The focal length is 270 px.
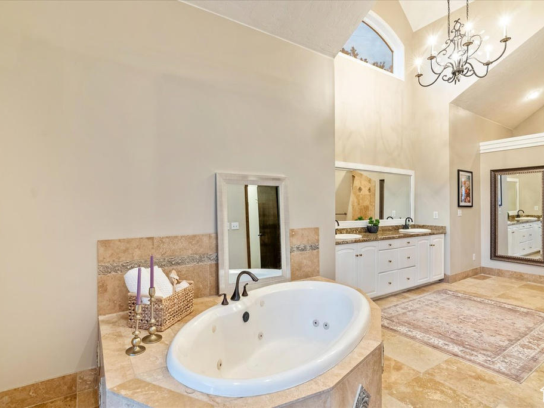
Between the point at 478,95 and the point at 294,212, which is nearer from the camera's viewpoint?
the point at 294,212

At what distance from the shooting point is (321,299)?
217 cm

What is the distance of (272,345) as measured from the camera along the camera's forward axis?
1989 mm

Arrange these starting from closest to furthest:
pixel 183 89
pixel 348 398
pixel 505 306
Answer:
pixel 348 398 < pixel 183 89 < pixel 505 306

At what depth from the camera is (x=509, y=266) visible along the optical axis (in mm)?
4803

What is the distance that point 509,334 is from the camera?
2699mm

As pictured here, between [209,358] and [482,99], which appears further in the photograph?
[482,99]

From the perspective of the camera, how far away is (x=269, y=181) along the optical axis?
233 cm

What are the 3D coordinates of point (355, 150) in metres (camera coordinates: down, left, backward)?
(-0.81, -1.24, -4.10)

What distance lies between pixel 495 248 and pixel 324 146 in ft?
14.2

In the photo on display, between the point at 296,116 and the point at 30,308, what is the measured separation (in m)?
2.36

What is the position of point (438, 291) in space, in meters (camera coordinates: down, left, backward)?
(1.28, -2.43, -4.03)

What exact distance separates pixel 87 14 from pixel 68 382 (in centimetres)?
221

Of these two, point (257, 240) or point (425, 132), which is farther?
point (425, 132)

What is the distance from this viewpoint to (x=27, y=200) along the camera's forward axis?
145 cm

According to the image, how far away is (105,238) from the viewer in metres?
1.65

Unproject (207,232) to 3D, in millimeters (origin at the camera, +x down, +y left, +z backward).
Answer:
(217, 494, -2040)

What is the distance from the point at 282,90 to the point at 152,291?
1954 mm

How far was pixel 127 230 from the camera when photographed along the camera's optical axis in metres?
1.72

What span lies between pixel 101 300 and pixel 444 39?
18.9ft

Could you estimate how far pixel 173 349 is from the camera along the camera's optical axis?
3.80 ft

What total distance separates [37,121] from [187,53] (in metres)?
1.07

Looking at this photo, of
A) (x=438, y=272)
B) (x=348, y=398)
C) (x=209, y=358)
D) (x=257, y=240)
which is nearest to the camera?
(x=348, y=398)
